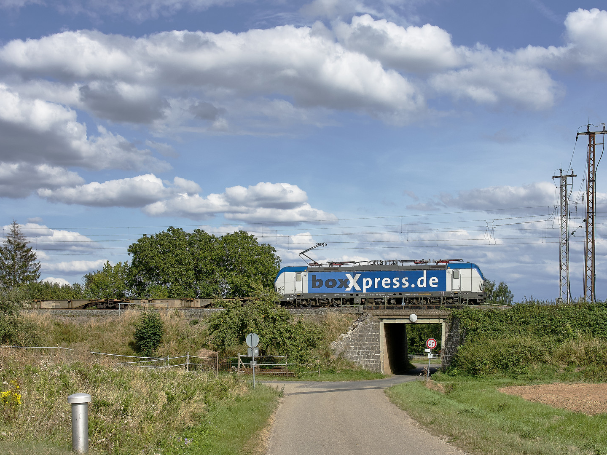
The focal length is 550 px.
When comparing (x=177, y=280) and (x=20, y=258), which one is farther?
(x=20, y=258)

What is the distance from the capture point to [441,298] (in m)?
46.6

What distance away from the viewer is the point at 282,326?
112ft

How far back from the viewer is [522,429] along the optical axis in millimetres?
13180

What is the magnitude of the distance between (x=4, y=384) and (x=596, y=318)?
29.7m

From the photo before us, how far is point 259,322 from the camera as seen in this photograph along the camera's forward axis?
33.9m

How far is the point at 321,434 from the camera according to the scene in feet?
45.0

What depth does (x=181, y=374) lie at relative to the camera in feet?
58.3

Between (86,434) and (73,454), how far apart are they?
0.37m

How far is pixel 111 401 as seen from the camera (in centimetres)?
1036

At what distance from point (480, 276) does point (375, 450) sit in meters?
37.2

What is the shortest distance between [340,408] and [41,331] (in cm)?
2741

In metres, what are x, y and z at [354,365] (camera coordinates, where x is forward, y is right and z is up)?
(38.92, 3.61, -9.77)

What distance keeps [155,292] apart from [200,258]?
668 centimetres

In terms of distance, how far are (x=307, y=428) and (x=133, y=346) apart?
29.6m

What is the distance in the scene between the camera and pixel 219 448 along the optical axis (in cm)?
1101

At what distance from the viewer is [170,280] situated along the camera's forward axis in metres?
67.0

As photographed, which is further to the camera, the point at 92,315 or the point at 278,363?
the point at 92,315

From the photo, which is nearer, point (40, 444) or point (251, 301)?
point (40, 444)

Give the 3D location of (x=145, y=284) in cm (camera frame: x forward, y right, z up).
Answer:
(6873, -1982, -714)

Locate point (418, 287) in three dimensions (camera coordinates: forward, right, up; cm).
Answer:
(4682, 978, -508)

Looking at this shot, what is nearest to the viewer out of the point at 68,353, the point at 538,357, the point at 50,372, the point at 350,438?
the point at 50,372

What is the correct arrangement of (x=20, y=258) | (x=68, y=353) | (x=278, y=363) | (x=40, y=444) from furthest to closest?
(x=20, y=258) → (x=278, y=363) → (x=68, y=353) → (x=40, y=444)
